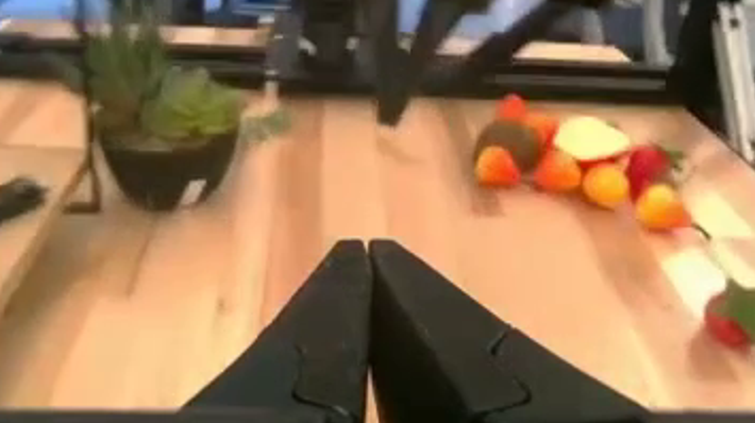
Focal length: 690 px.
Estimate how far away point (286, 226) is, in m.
0.475
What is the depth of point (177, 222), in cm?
47.5
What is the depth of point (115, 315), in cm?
38.9
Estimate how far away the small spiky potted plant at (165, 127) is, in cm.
46.1
